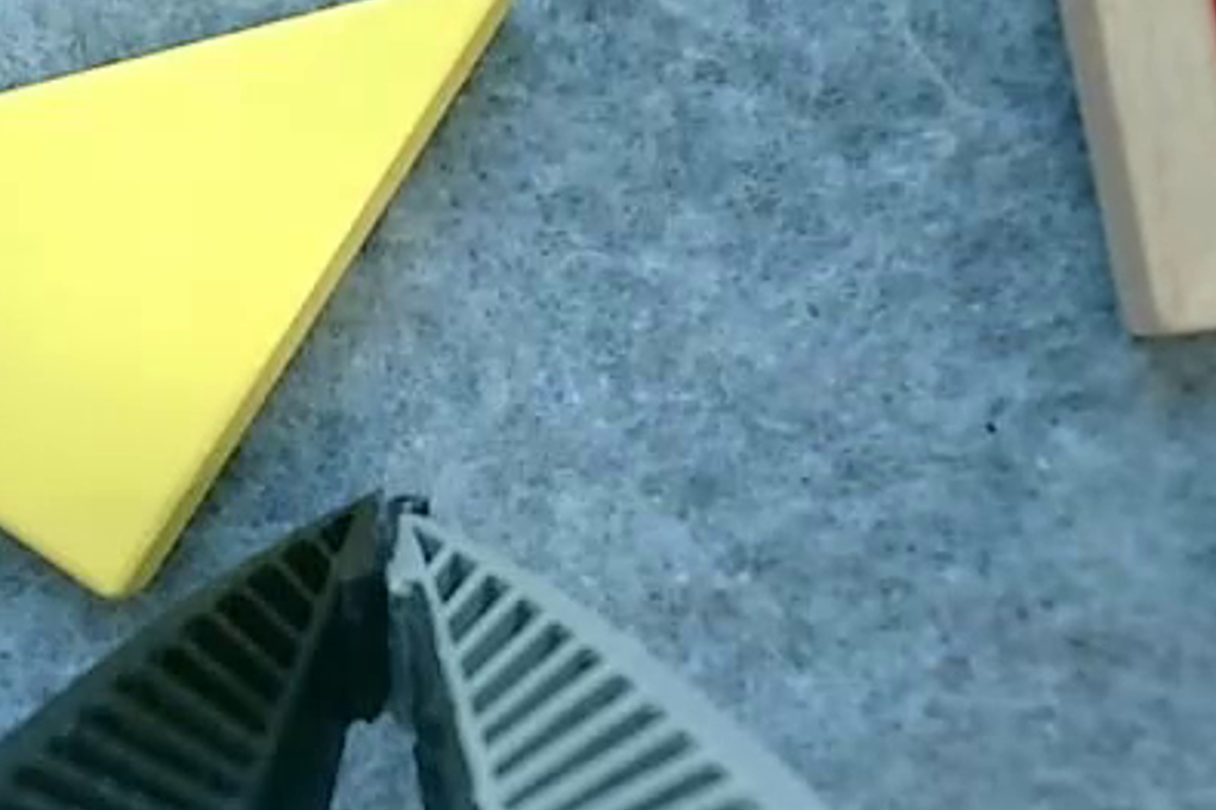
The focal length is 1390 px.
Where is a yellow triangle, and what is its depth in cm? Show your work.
Pixel: (50, 284)
Edge pixels: (36, 87), (156, 559)
Apparent span = √((156 - 36)² + (559 - 87)²) = 487 px
Real span ≈ 4.4 cm
Depth = focal length · real span / apparent span = 1390 · 4.4 / 487 = 12.6 cm
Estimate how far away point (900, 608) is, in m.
0.124
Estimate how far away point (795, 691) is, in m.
0.124
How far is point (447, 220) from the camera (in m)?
0.130
